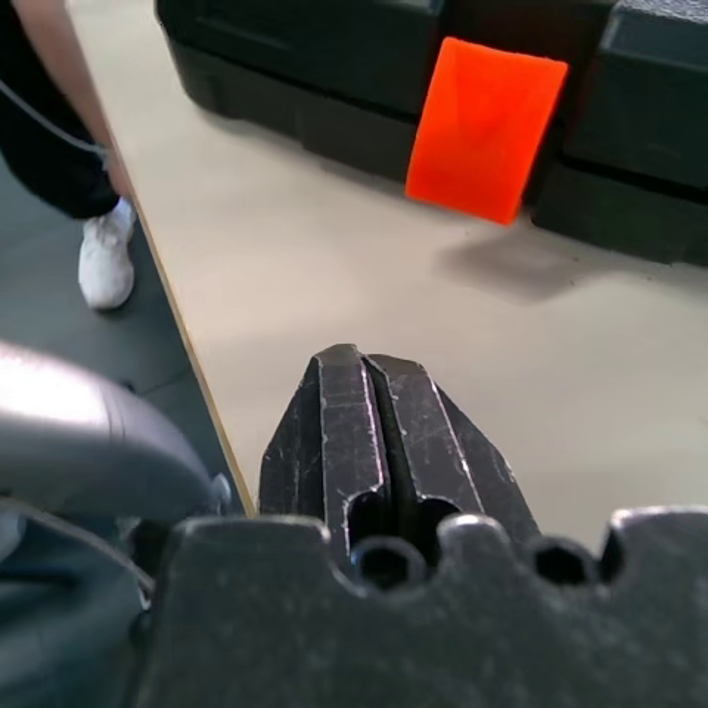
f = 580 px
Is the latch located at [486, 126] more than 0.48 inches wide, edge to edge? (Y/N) Y
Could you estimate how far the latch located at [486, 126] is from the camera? roughly 14 centimetres
